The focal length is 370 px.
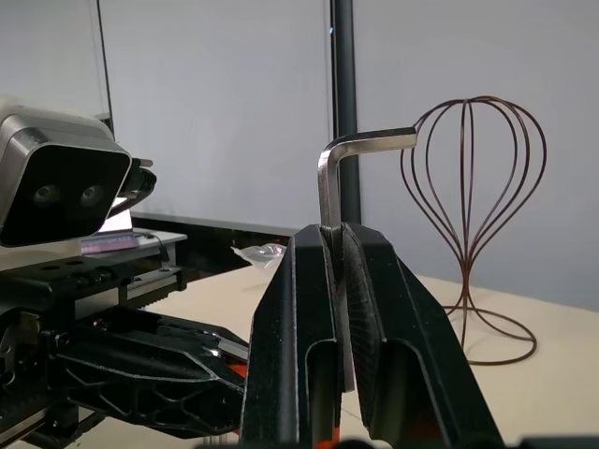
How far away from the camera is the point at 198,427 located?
0.09 m

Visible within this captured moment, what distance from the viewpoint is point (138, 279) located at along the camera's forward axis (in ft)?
0.48

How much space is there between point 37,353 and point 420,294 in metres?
0.10

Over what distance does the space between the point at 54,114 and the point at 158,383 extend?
84 mm

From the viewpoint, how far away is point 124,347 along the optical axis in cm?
10.5

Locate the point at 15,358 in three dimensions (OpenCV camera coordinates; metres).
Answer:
(-0.078, 0.038, 0.102)

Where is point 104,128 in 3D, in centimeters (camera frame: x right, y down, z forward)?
(-6.8, -3.4, 13.0)

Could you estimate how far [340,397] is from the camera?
0.215 feet

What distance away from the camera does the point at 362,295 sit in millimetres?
70

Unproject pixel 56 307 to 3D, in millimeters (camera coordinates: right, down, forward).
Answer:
(-68, 24, 104)

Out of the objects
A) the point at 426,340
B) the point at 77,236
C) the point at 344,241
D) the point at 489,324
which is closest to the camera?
the point at 426,340

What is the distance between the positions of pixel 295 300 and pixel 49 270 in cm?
9.1

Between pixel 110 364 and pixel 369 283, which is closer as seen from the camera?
pixel 369 283

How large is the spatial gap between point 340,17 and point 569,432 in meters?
0.99

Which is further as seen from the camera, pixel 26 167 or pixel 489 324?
pixel 489 324

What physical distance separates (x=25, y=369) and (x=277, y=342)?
0.09 metres

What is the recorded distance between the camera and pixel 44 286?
0.10m

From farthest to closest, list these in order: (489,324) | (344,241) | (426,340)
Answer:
(489,324) > (344,241) > (426,340)

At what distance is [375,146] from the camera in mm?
102

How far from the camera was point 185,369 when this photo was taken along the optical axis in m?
0.10

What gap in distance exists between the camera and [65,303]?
0.349ft

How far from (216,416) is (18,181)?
81 millimetres

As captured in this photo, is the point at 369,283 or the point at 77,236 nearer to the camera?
the point at 369,283
